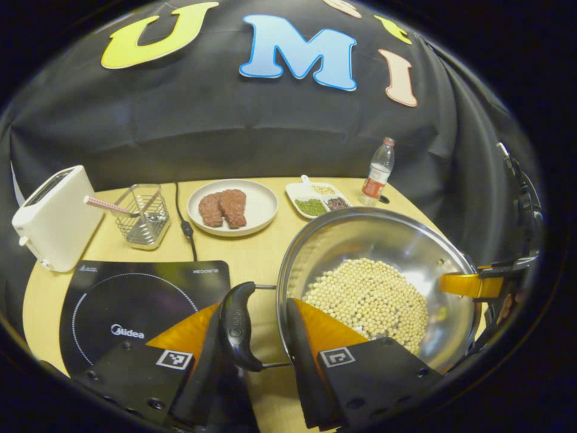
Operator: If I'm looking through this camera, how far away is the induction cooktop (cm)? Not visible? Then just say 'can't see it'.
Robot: 17.6
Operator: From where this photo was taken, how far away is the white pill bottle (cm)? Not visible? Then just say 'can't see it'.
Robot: can't see it
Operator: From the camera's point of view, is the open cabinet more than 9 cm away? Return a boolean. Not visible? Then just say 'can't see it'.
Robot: can't see it
